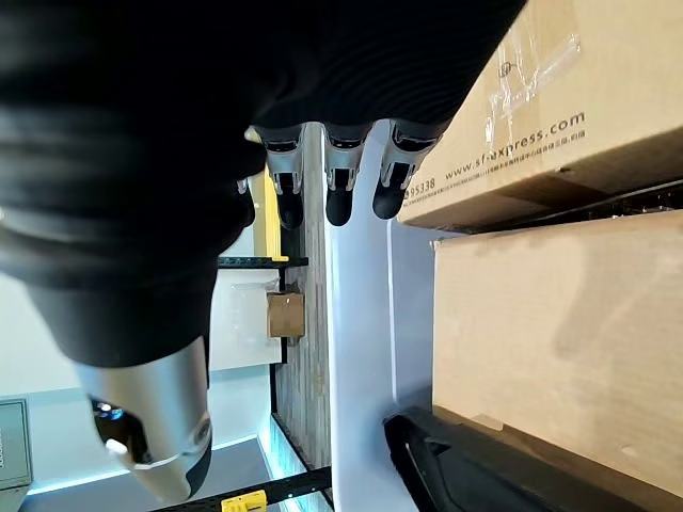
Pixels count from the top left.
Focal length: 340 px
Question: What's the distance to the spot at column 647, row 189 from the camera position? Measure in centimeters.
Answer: ~24.3 cm

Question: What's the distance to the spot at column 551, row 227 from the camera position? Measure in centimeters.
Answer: ~26.0 cm

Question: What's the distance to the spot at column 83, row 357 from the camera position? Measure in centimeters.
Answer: ~6.1 cm

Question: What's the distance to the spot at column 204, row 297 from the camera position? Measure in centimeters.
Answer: ~6.8 cm

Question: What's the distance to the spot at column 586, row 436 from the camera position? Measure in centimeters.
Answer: ~24.1 cm

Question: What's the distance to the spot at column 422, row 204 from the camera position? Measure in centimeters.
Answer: ~31.8 cm

